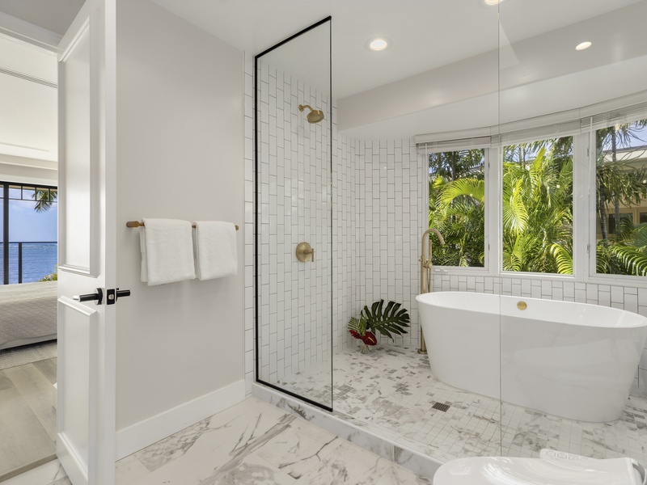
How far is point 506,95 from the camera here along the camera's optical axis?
145cm

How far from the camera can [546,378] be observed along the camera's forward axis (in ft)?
4.36

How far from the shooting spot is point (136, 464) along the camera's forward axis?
1.81 meters

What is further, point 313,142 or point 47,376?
point 47,376

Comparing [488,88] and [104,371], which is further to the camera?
[488,88]

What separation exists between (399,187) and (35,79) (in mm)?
3244

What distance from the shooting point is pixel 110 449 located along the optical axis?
139 cm

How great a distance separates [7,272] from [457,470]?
23.0 ft

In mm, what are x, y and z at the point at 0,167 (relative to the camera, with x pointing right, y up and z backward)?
(-4566, 1062, -5064)

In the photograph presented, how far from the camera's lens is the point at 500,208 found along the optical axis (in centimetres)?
158

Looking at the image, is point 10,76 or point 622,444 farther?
point 10,76

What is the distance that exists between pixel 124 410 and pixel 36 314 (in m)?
2.73

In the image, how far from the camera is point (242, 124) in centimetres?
250

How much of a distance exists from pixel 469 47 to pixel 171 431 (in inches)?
125

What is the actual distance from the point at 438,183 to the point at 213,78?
2322mm

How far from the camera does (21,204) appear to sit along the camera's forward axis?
556 cm

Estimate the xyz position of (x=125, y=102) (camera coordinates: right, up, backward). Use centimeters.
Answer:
(-105, 75, -188)

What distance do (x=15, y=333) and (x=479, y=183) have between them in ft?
15.4

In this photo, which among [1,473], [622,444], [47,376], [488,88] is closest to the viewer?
[622,444]

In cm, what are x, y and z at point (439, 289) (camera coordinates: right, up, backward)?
(115, -47, -335)

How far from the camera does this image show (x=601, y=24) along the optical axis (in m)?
1.15

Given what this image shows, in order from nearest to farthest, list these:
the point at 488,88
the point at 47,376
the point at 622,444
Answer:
the point at 622,444 → the point at 488,88 → the point at 47,376

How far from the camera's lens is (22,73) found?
2637 mm
